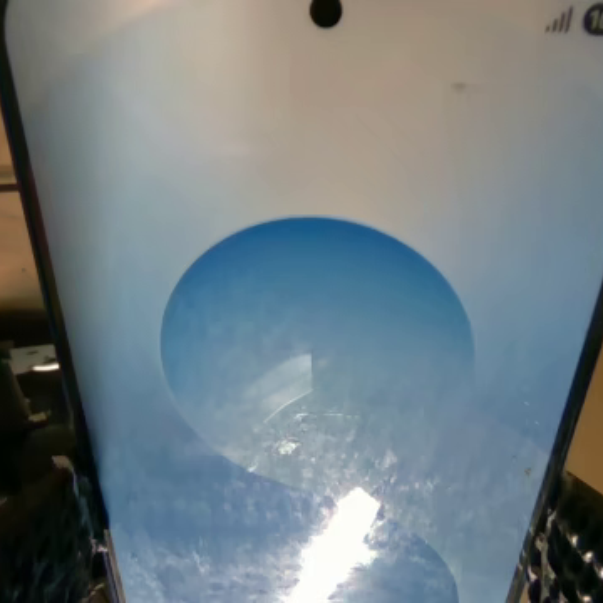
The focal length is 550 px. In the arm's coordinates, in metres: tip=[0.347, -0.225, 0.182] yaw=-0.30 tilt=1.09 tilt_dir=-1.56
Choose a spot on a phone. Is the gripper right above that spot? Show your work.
Phone: at (337, 178)
Going straight down, the gripper lands at: (315, 494)
Error right in the picture ≈ 0.025 m
Error up in the picture ≈ 0.034 m
Picture right, in the arm's axes = (cos(yaw), sin(yaw)) = (cos(-0.30), sin(-0.30)) = (0.955, -0.296)
Picture up, in the arm's axes = (-sin(yaw), cos(yaw)) = (0.296, 0.955)
Move = error right * picture right + error up * picture up = 0.025 * (0.955, -0.296) + 0.034 * (0.296, 0.955) = (0.034, 0.025) m
Goal = tip + move = (0.347, -0.225) + (0.034, 0.025) = (0.381, -0.200) m
Length of the move = sqrt(0.034^2 + 0.025^2) = 0.042 m
Lined up (within 0.02 m)? 0.042 >= 0.02, so no
